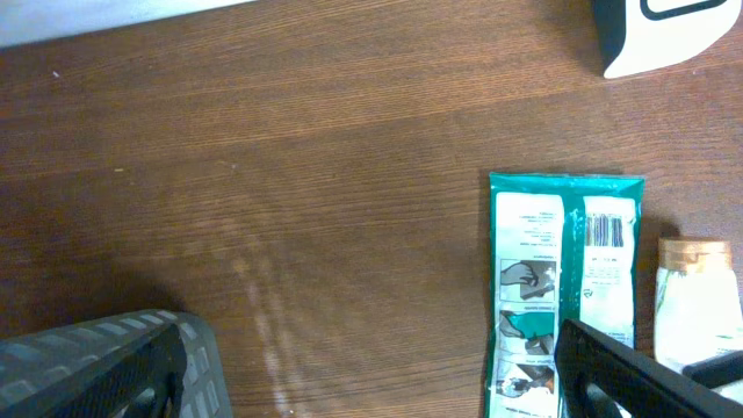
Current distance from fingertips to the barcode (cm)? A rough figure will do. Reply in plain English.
I'd put it at 33 cm.
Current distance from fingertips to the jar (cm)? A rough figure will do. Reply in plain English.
I'd put it at 35 cm.
